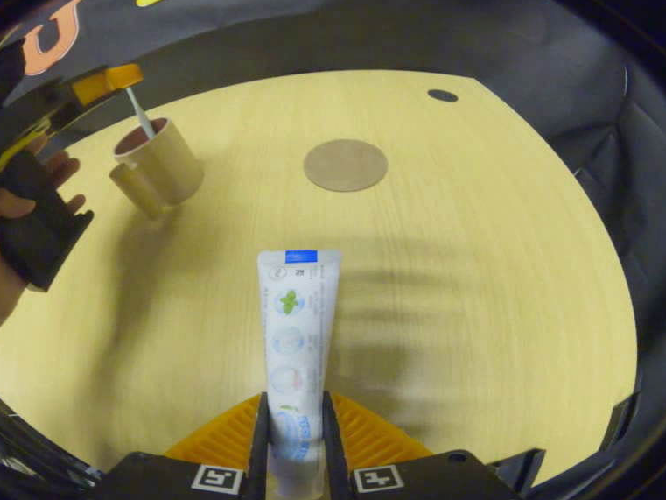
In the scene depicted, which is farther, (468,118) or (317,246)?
(468,118)

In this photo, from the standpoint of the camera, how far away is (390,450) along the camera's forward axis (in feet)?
0.26

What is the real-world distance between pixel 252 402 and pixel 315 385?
0.123ft

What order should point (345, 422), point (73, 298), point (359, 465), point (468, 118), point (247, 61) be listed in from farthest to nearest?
point (247, 61), point (468, 118), point (73, 298), point (345, 422), point (359, 465)

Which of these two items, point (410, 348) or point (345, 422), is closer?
point (345, 422)

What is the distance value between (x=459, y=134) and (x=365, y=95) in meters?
0.17

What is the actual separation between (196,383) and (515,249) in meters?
0.31

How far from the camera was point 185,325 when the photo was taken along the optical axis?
20.8 centimetres

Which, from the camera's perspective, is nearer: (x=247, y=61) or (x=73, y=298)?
(x=73, y=298)

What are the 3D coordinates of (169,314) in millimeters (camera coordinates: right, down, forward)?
(-145, 64, 214)

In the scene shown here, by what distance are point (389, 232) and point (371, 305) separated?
2.99 inches

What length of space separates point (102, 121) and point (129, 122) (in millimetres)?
96

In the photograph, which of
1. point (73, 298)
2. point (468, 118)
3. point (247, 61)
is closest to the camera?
point (73, 298)

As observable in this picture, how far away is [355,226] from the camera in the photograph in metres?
0.25

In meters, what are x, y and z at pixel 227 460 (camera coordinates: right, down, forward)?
(-0.035, 0.084, 0.067)

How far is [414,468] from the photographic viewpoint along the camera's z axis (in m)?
0.06

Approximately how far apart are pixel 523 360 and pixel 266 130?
0.41 metres

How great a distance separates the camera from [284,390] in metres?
0.11

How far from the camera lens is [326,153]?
309mm

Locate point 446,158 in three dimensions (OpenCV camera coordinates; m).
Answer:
(0.134, -0.121, 0.295)

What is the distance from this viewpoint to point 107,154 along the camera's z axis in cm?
39.9

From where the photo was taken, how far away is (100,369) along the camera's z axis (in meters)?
0.18

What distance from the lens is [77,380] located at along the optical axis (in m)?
0.17
